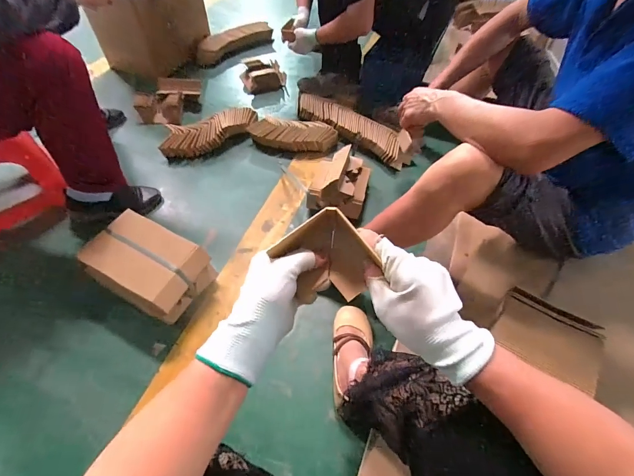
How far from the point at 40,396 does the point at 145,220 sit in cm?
42.4

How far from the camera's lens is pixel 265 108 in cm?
139.0

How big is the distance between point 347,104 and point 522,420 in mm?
1443

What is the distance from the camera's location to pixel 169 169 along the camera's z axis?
112.0 centimetres

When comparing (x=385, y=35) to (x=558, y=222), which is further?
(x=385, y=35)

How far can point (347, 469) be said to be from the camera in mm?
634

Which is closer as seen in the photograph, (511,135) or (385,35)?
(511,135)

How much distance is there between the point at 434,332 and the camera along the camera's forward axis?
293 millimetres

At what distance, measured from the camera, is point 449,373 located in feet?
0.962

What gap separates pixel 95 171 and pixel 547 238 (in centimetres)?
109.7

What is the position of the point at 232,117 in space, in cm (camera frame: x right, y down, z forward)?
(-30.6, -43.8, 120.6)

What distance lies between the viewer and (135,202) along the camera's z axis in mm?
957

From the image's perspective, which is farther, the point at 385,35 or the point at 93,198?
the point at 385,35

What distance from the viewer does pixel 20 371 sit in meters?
0.712

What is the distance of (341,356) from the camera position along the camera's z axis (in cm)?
70.7

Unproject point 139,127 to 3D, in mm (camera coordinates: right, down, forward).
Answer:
(-680, -423, 1272)

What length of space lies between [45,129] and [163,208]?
0.333m

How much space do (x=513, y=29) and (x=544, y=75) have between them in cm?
14.2

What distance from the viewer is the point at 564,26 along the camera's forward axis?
704mm

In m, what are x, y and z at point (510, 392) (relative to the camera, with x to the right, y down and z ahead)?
(0.164, 0.131, 0.282)

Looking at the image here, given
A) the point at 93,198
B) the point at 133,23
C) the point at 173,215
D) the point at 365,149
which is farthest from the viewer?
the point at 133,23

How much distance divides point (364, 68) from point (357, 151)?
47.3 centimetres

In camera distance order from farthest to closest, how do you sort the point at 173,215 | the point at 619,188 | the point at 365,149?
the point at 365,149 > the point at 173,215 > the point at 619,188
